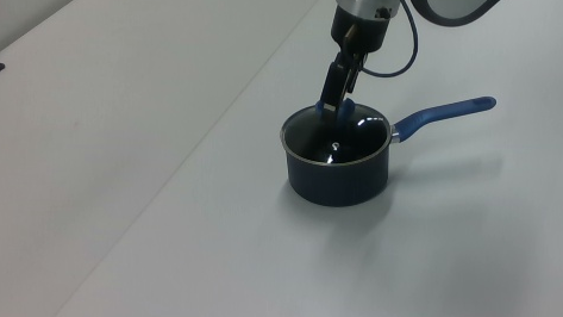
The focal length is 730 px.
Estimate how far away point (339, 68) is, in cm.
96.0
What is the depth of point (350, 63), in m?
0.981
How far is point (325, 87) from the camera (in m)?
0.976
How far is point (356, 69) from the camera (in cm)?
100.1
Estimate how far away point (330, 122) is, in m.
1.026
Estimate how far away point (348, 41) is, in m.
0.966
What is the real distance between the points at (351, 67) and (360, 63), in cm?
1.8
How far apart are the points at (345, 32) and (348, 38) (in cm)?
0.9
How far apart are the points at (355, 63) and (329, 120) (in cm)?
8.8
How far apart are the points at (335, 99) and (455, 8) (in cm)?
22.8
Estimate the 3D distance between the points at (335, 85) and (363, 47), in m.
0.063
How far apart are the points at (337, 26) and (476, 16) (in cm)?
20.7
